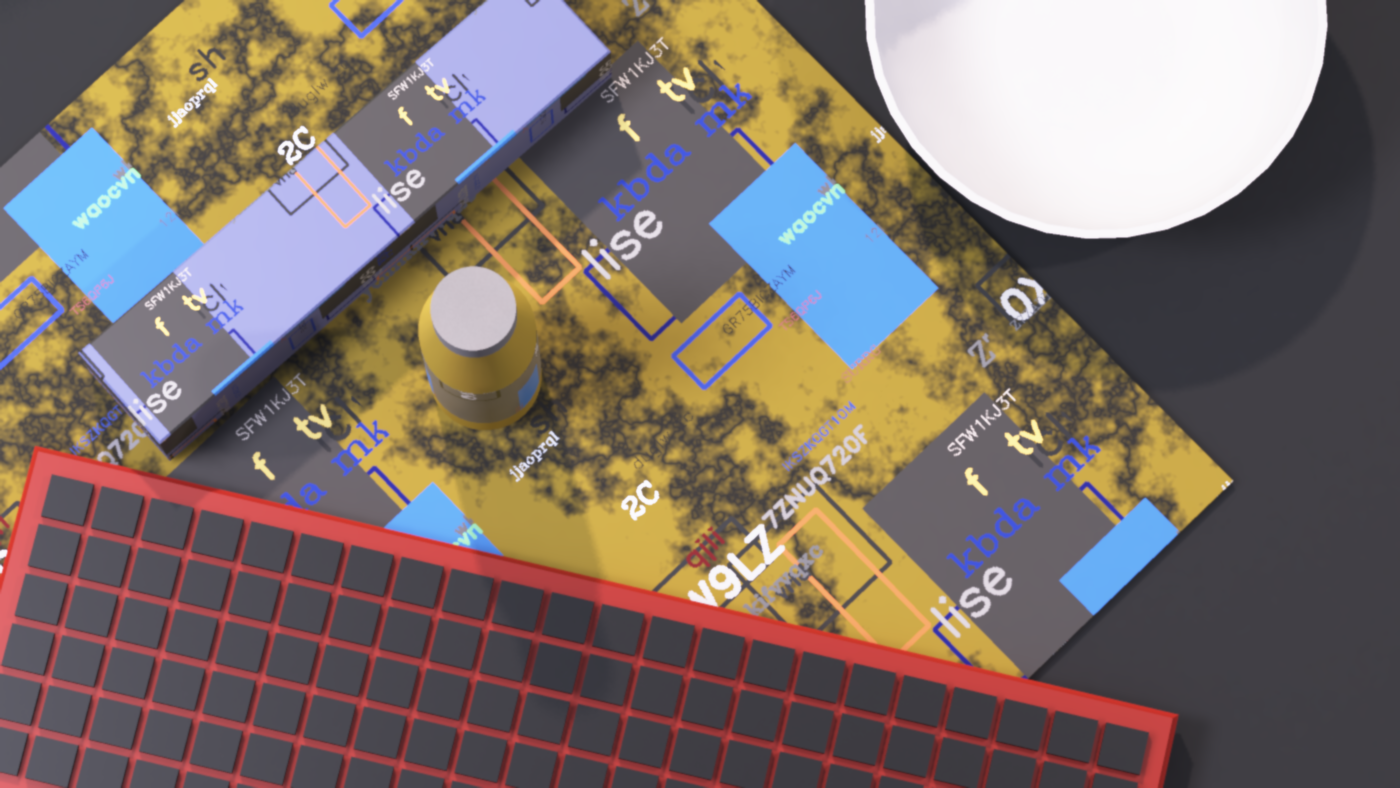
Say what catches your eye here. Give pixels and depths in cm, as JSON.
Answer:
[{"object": "bottle", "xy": [480, 349], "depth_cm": 167.2}]

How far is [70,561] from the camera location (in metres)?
1.76

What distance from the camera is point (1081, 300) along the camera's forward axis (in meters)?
1.80

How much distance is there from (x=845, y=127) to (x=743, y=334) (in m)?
0.09

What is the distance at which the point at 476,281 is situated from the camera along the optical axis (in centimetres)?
167.7

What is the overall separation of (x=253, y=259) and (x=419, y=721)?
0.18 meters

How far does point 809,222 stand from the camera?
180.7 centimetres

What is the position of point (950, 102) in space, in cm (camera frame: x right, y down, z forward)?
(9.4, -11.0, 180.7)

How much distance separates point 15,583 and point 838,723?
1.008 feet

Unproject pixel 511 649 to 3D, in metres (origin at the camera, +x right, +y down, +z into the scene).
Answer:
(-0.069, 0.094, 1.758)

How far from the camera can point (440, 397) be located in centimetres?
176.1

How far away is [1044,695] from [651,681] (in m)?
0.14

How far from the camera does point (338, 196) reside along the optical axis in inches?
69.61

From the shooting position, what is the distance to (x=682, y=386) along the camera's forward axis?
179.5 cm

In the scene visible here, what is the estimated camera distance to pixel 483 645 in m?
1.76
